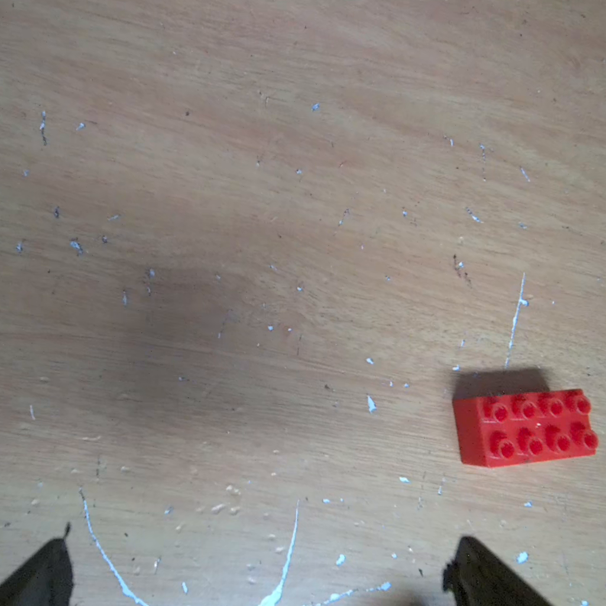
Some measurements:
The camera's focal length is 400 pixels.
Question: Need the long red studded plastic brick's length. (Unit: meters) A rough figure will do. Tell me briefly.
Answer: Taking its longest dimension, the long red studded plastic brick measures about 0.07 metres.

Question: depth from camera for the long red studded plastic brick
(Unit: meters) A rough figure will do. Tell me briefly.
Answer: The distance from the camera to the long red studded plastic brick is 0.20 metres.

